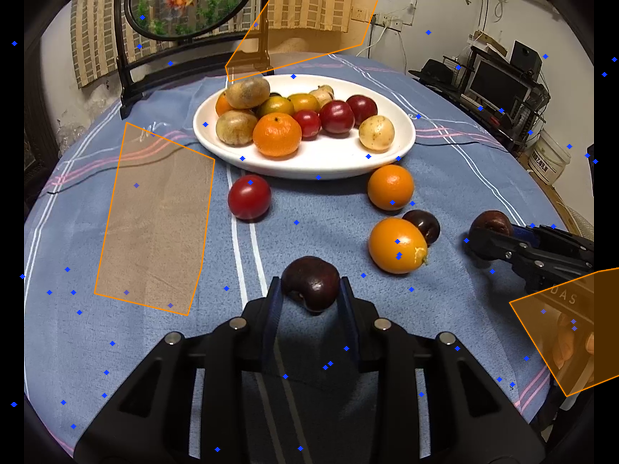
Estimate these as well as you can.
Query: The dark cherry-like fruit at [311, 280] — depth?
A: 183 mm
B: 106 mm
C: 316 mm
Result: B
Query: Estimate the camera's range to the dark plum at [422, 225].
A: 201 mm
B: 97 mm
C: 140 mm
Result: C
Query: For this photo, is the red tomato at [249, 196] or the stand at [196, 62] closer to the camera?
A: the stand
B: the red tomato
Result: B
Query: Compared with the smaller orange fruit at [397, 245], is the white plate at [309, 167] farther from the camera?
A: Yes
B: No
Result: A
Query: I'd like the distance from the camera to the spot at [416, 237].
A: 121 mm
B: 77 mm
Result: A
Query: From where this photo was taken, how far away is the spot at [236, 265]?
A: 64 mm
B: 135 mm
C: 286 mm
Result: B
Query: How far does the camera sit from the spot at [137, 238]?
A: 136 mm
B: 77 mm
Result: A
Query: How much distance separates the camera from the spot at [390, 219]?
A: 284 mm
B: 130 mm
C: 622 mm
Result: B
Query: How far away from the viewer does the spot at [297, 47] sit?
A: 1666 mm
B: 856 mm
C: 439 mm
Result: B
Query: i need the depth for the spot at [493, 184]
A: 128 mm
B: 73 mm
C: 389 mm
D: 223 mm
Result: D
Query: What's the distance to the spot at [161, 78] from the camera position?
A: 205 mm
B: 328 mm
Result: B
